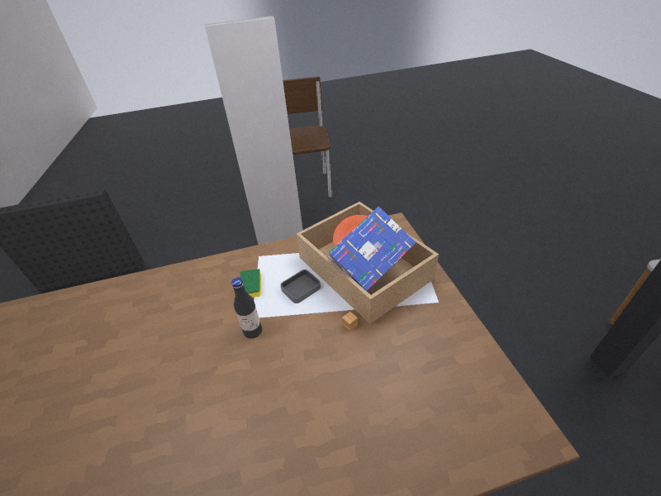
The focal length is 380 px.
Measure the box at (371, 249) to the bottle at (246, 310), straight line. Answer: About 0.42 m apart.
How far from the camera would you say the sponge at (252, 282) is? Answer: About 1.32 m from the camera.
Identify the one closer to the camera: the tray at (300, 286) or the bottle at (246, 310). Answer: The bottle is closer to the camera.
